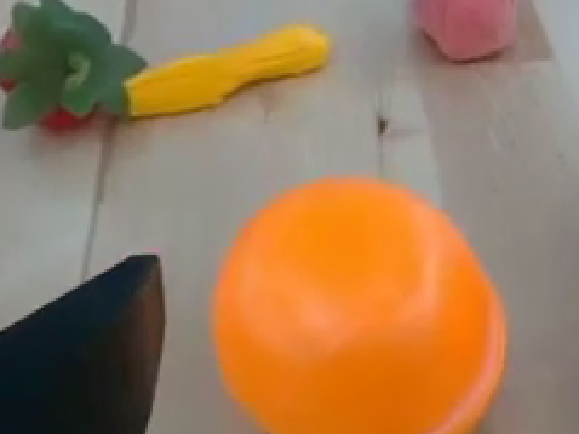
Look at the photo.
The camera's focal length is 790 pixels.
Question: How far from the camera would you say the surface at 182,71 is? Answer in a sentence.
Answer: In camera coordinates, the surface at 182,71 has a depth of 218 millimeters.

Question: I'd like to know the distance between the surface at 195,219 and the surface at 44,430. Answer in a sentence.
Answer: In the real scene, the surface at 195,219 and the surface at 44,430 are separated by 128 millimeters, point to point.

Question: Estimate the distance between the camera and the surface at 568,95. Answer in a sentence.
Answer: Seen from the camera, the surface at 568,95 lies at a depth of 224 millimeters.

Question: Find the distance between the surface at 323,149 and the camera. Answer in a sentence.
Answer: Relative to the camera, the surface at 323,149 sits at a depth of 213 millimeters.

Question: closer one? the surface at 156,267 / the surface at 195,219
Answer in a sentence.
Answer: From the camera's viewpoint, the closer of the surface at 156,267 and the surface at 195,219 is the surface at 156,267.

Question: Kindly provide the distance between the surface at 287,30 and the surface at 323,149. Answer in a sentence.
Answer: A straight line from the surface at 287,30 to the surface at 323,149 would be 41 millimeters long.

